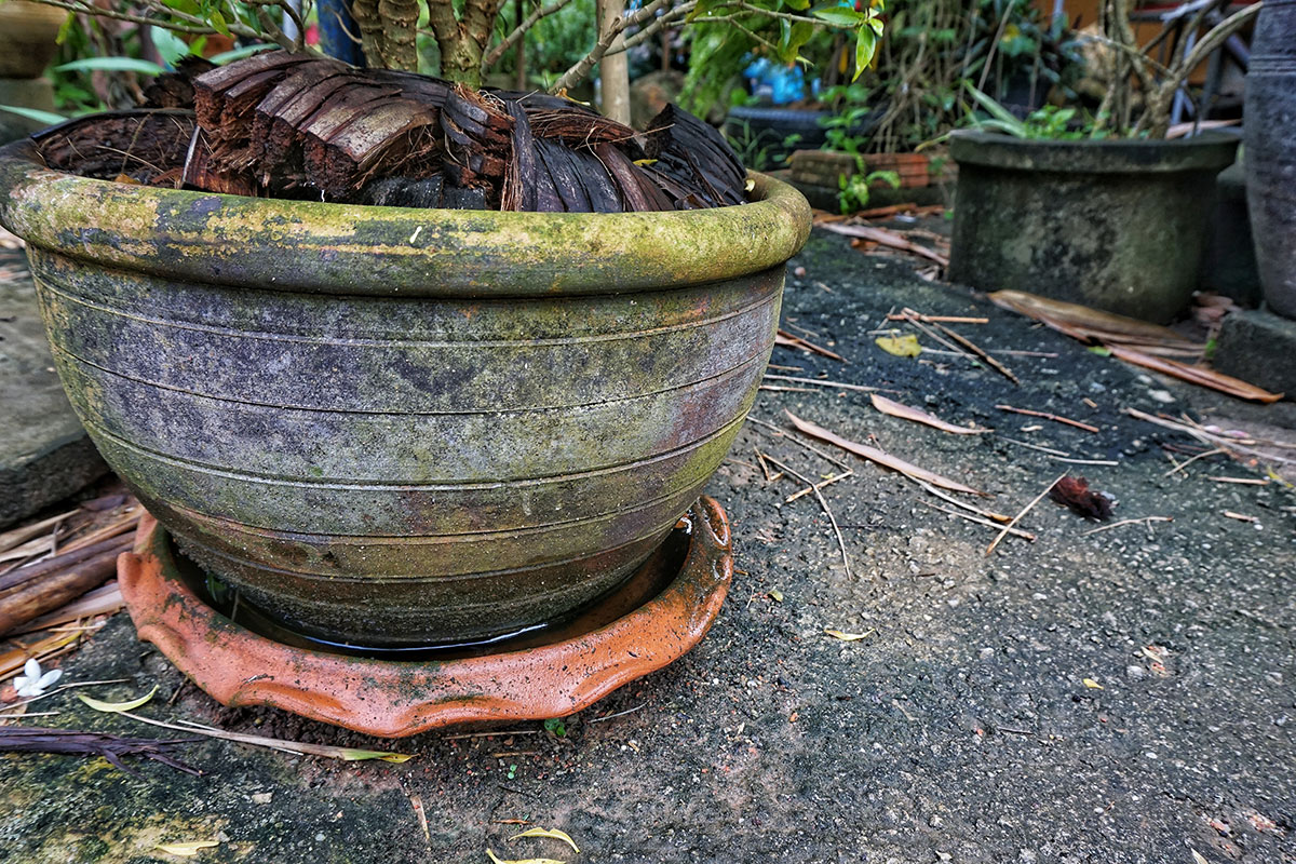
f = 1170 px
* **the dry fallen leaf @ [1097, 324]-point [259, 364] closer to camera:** Point [259, 364].
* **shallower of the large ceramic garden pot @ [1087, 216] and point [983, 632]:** Point [983, 632].
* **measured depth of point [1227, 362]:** 1.45m.
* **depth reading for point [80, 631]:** 0.93m.
